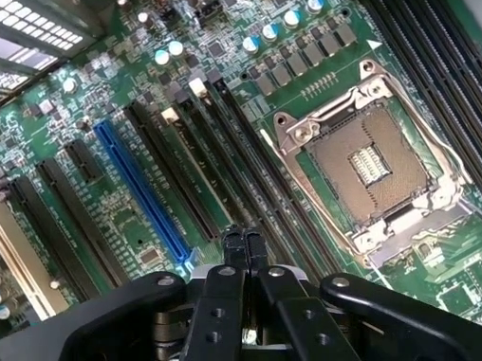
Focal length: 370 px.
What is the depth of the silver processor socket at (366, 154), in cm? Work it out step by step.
Actual size ~ 8.5 cm
Edge pixels: (328, 101), (420, 231)
Size in the image = sqrt((420 - 328)**2 + (231 - 101)**2) = 159 px
Distance from the camera = focal length * actual size / size in the image = 370 * 8.5 / 159 = 19.8 cm
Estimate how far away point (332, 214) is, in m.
0.210
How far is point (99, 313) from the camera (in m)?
0.087
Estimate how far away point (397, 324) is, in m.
0.087
